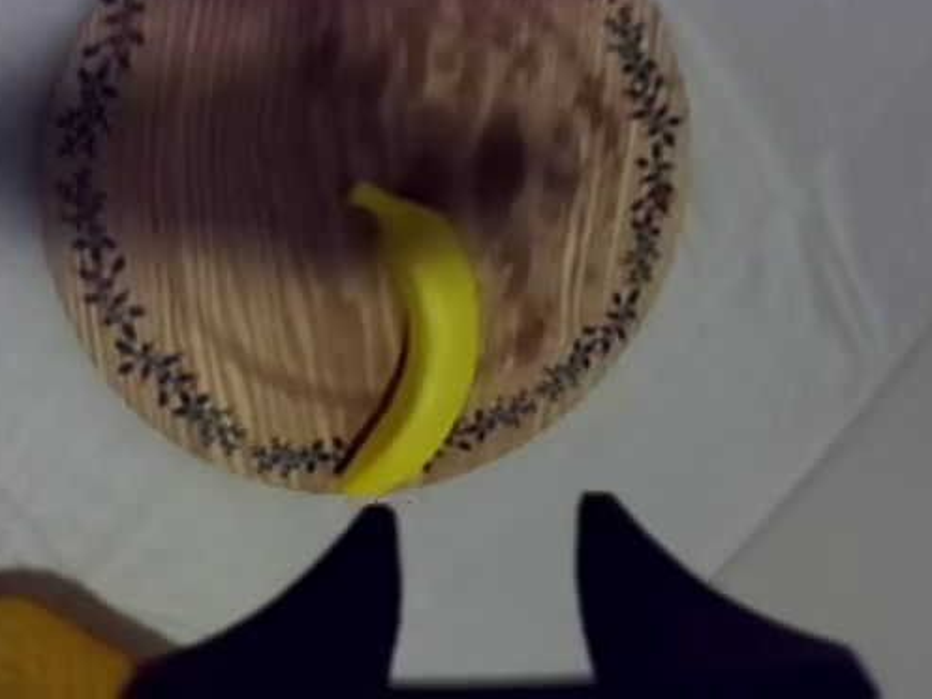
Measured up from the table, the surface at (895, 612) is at 12.4 cm.
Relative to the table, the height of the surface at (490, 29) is 0.0 cm.
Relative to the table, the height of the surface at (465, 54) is 0.0 cm.
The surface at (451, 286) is 3.1 cm above the table.
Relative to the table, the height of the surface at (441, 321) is 3.4 cm.
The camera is 30.9 cm above the table.
